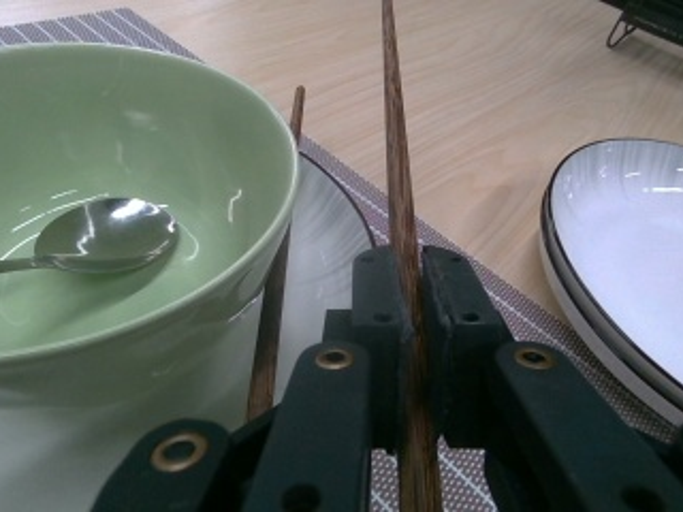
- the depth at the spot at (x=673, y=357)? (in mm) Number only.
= 191
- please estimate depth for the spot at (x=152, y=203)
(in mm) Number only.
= 190
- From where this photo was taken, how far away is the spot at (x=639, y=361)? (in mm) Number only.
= 151
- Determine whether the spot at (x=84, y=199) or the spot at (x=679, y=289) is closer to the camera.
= spot at (x=84, y=199)
